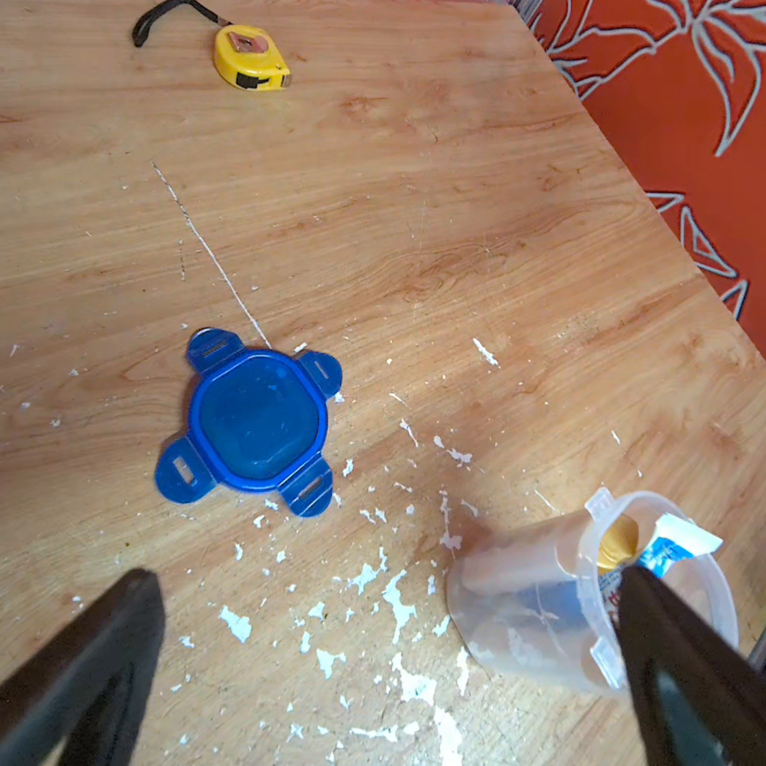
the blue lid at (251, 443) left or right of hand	left
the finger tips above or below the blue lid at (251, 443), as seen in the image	below
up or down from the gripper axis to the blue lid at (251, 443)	down
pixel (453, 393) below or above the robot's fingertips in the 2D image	above
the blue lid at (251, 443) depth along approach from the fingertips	0.171 m
